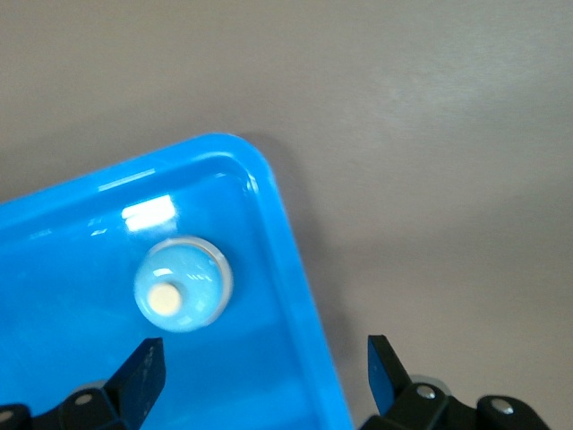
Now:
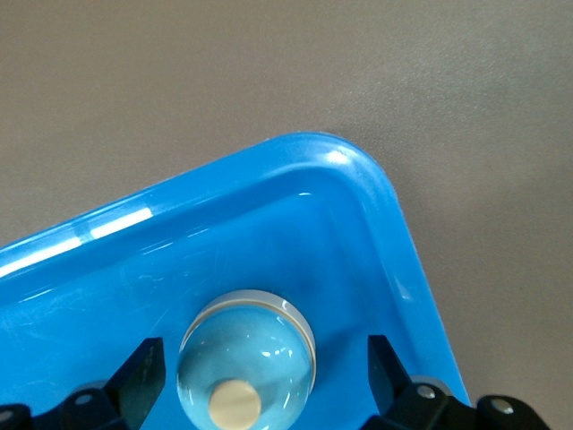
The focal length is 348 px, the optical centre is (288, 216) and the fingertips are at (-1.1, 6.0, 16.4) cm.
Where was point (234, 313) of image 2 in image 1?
[178, 248]
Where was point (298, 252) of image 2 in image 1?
[223, 213]
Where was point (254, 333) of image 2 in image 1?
[186, 261]
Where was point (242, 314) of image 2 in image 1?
[182, 249]
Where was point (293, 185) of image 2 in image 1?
[216, 167]
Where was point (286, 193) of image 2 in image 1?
[209, 172]
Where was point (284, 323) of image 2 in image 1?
[206, 257]
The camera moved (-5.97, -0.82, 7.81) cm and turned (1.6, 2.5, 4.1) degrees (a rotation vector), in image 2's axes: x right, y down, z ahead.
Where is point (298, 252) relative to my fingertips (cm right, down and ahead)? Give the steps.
Match in image 1: (223, 213)
Lens distortion: small
Corrected for the turn = (223, 213) rotated by (-1.6, -2.5, -4.1) degrees = (207, 228)
Shift in x = 207 - 298 = -91 px
Pixels from centre = 207 - 288 = -81 px
Depth = (focal length × move right - pixels from centre × move ahead) / shift = (348 × (-5.97) - (-81) × 7.81) / (-91) = (-2077.56 - (-632.61)) / (-91) = -1444.95 / (-91) = 15.9 cm
Right of the camera = (x - centre x) × depth / focal length = (298 - 288) × 15.9 / 348 = 0.5 cm
Down from the camera = (y - centre y) × depth / focal length = (252 - 216) × 15.9 / 348 = 1.6 cm
Offset = (right, down, depth) - fingertips = (0.5, 1.6, 15.9) - (-1.1, 6.0, 16.4) = (1.6, -4.4, -0.5) cm
Between the fingers? no
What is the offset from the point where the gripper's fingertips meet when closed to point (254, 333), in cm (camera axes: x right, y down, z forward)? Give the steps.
Match in image 1: (186, 261)
Lens distortion: small
Corrected for the turn = (186, 261) rotated by (-1.6, -2.5, -4.1) degrees = (173, 279)
Shift in x = 173 - 254 = -81 px
Pixels from centre = 173 - 288 = -115 px
Depth = (focal length × move right - pixels from centre × move ahead) / shift = (348 × (-5.97) - (-115) × 7.81) / (-81) = (-2077.56 - (-898.15)) / (-81) = -1179.41 / (-81) = 14.6 cm
Right of the camera = (x - centre x) × depth / focal length = (254 - 288) × 14.6 / 348 = -1.4 cm
Down from the camera = (y - centre y) × depth / focal length = (333 - 216) × 14.6 / 348 = 4.9 cm
Offset = (right, down, depth) - fingertips = (-1.4, 4.9, 14.6) - (-1.1, 6.0, 16.4) = (-0.3, -1.1, -1.8) cm
Between the fingers? maybe
